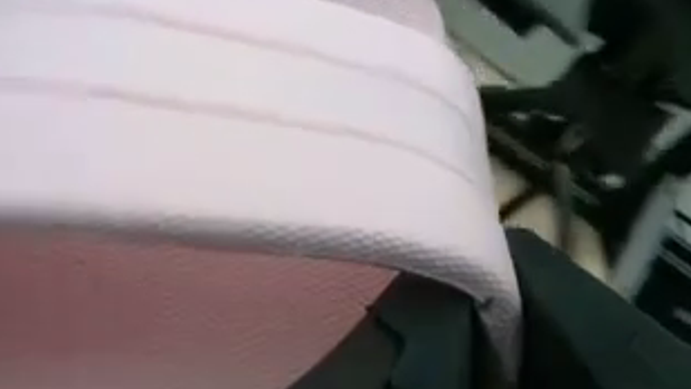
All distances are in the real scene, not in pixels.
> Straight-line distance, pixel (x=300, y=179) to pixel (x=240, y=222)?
0.9 cm
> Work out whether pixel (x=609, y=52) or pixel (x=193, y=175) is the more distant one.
pixel (x=609, y=52)
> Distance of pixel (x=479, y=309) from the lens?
8.5 cm
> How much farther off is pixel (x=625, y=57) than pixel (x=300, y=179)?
24.8 cm
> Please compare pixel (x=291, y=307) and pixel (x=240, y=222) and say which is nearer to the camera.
pixel (x=240, y=222)
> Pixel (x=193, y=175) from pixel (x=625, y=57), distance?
29.8 cm
